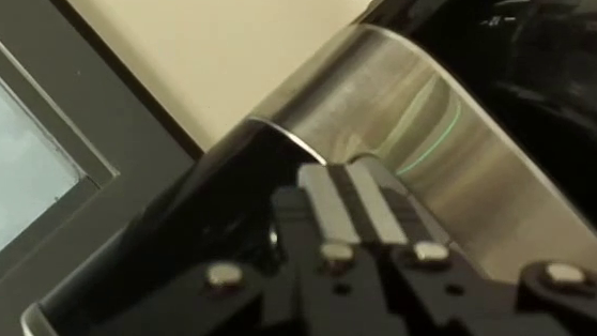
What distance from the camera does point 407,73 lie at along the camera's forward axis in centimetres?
23.2

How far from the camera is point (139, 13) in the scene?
604mm

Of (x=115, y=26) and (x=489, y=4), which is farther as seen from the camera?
(x=115, y=26)

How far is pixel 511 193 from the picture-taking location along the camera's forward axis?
0.751 feet

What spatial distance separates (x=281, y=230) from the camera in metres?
0.151

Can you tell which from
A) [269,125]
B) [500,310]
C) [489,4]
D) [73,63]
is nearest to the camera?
[500,310]

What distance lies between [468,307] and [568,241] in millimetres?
122

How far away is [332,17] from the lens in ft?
2.164

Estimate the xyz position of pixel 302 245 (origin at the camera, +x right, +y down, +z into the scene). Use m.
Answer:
(0.000, 0.014, 0.142)

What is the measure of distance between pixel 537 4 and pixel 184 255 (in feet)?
0.554

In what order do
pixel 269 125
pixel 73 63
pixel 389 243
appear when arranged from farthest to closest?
1. pixel 73 63
2. pixel 269 125
3. pixel 389 243

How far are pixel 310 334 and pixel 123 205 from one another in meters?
0.490

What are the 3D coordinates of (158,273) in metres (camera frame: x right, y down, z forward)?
(-0.038, 0.028, 0.210)

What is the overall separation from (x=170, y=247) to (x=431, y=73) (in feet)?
0.294

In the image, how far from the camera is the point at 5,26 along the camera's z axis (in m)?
0.565

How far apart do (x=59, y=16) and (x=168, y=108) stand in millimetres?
110

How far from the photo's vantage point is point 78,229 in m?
0.572

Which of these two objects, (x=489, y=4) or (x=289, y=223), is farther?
(x=489, y=4)

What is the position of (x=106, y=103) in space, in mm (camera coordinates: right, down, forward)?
(-146, -49, 583)

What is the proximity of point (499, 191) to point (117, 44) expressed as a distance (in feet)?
1.403

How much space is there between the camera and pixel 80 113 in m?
0.574

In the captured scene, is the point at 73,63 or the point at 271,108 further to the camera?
the point at 73,63

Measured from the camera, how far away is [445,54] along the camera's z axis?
30.7cm
